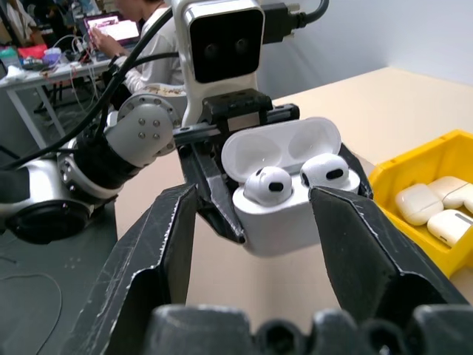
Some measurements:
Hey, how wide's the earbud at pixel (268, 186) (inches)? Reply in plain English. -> It's about 0.7 inches across.
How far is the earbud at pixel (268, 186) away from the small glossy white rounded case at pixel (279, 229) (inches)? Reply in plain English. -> The distance is about 0.8 inches.
